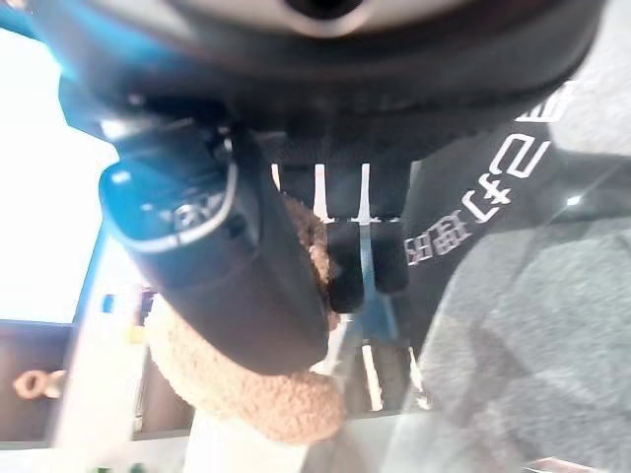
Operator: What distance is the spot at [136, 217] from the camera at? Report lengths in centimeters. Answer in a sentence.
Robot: The distance from the camera to the spot at [136, 217] is 6.2 centimeters.
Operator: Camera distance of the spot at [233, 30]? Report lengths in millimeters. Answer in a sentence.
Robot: The distance from the camera to the spot at [233, 30] is 43 millimeters.
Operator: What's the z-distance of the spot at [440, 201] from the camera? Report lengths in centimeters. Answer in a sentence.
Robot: In this image, the depth of the spot at [440, 201] is roughly 23.3 centimeters.
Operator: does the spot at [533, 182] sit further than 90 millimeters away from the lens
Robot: yes
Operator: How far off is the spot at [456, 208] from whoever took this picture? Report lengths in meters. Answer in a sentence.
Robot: The spot at [456, 208] appears at a camera distance of 0.221 meters.
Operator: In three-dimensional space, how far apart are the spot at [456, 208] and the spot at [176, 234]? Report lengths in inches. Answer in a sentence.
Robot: The spot at [456, 208] and the spot at [176, 234] sit about 8.2 inches from each other.
